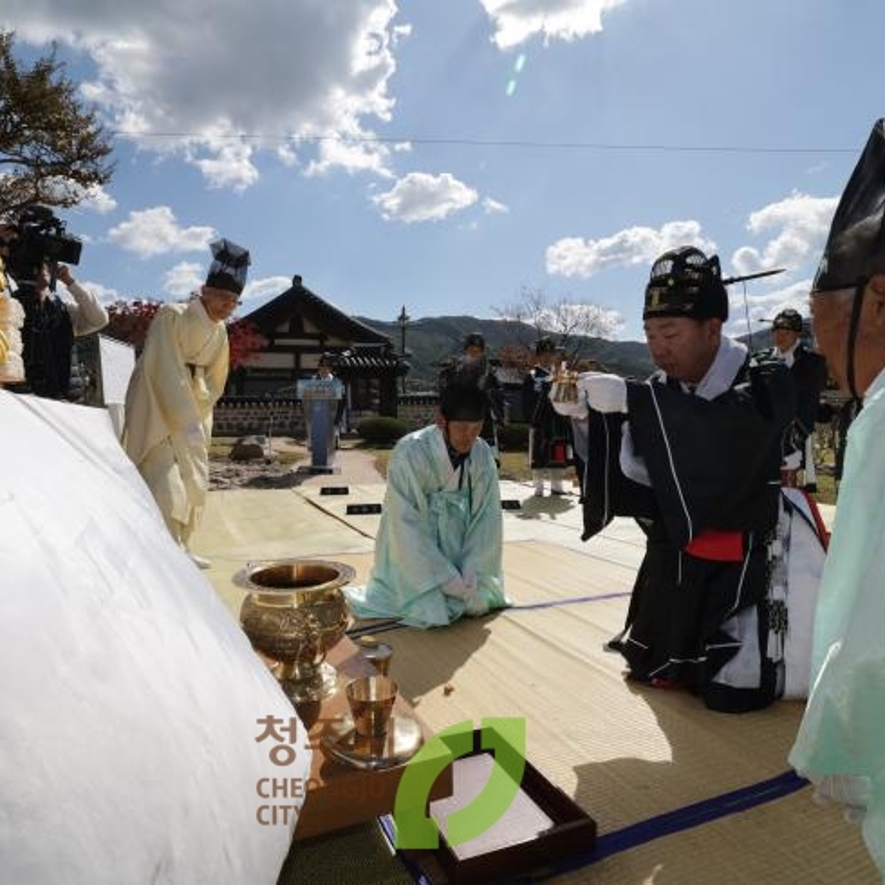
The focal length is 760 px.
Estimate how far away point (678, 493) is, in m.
2.218
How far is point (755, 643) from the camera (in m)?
2.243
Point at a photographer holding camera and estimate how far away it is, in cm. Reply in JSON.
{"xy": [40, 298], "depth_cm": 334.9}
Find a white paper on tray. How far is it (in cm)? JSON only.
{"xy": [503, 828], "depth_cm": 162.0}
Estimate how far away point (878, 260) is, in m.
1.484
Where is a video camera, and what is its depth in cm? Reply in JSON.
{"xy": [35, 244], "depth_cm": 323.2}
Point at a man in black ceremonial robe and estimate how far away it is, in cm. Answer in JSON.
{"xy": [692, 490], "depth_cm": 221.3}
